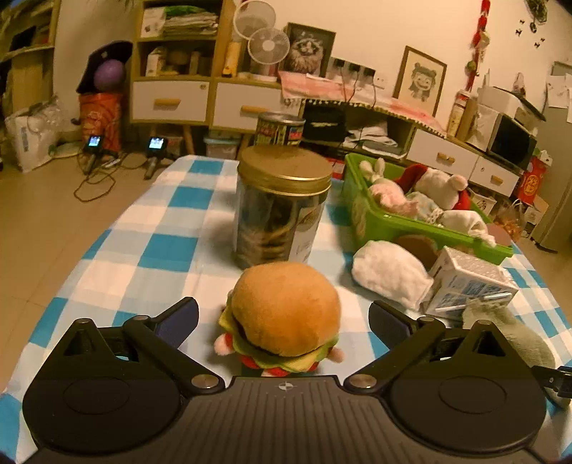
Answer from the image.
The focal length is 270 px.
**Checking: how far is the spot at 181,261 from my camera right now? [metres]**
Close to 0.248 m.

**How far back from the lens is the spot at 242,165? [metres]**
About 0.206 m.

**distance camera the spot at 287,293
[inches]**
5.5 in from the camera.

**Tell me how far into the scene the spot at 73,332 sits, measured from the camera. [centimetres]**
Looks like 6.9 cm.

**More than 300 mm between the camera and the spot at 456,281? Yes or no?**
no

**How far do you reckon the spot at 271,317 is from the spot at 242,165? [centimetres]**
They're about 12.7 cm apart.

